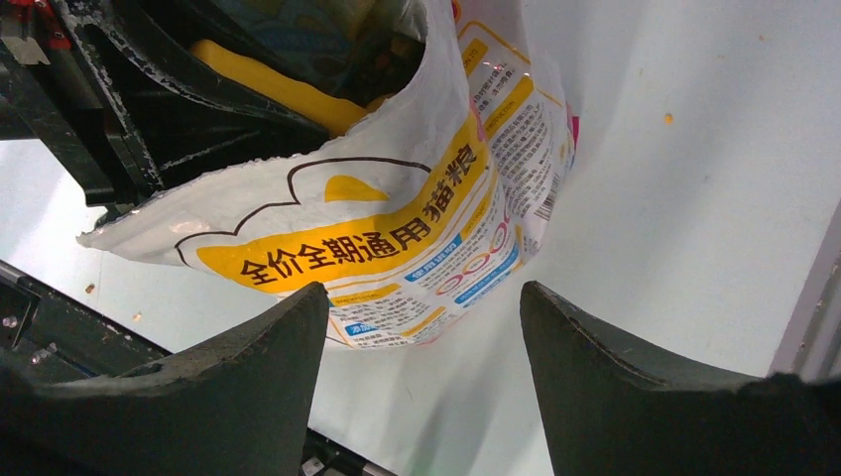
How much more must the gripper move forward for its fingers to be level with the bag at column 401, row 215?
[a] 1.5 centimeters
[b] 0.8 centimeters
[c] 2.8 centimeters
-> c
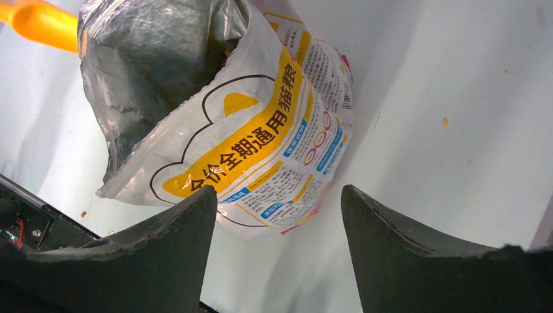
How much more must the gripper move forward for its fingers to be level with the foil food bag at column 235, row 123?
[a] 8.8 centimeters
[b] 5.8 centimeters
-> b
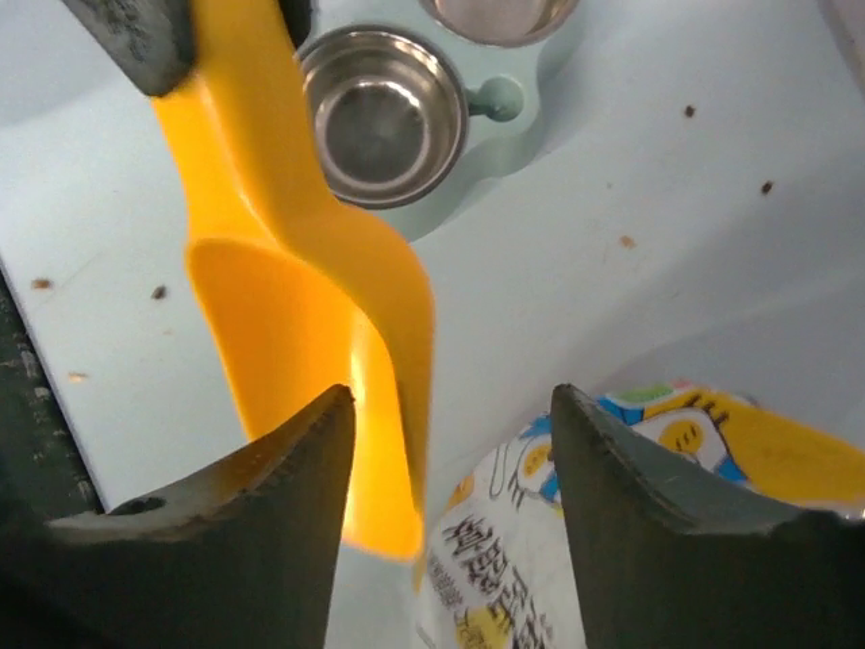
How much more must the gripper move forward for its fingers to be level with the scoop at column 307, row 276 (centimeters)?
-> 0.7 centimeters.
